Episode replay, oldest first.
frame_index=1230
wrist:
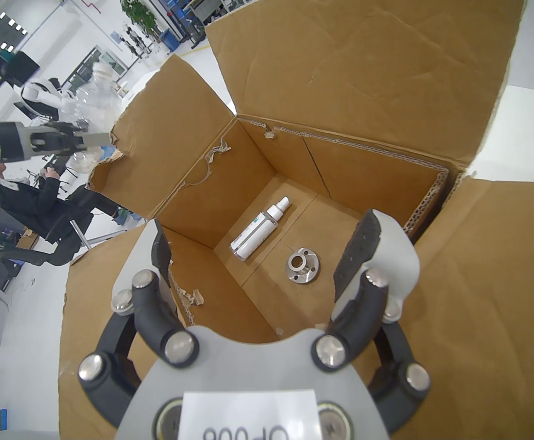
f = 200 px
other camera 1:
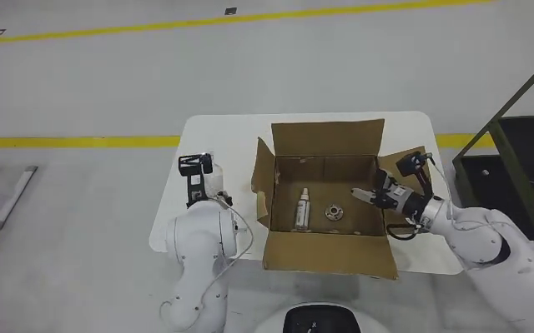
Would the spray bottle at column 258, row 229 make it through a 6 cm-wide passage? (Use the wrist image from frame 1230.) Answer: Yes
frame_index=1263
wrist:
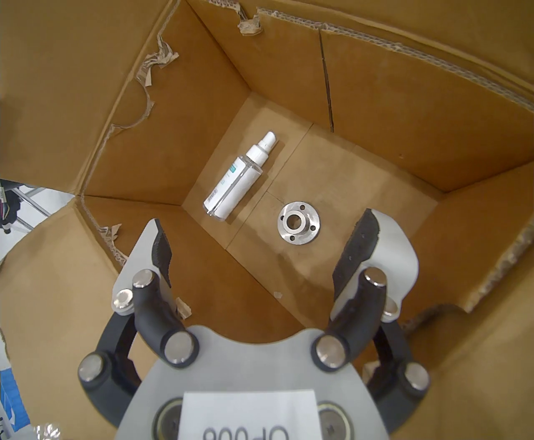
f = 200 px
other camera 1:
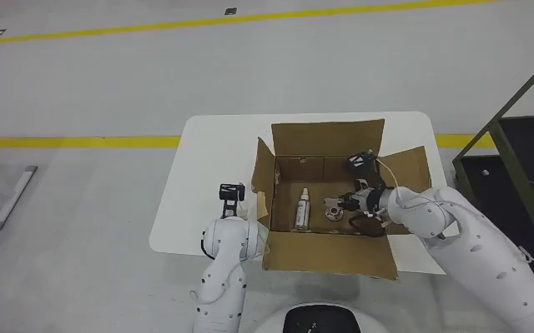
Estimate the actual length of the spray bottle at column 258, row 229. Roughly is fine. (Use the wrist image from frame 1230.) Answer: Approx. 14 cm
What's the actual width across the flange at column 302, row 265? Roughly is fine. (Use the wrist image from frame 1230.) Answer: Approx. 5 cm
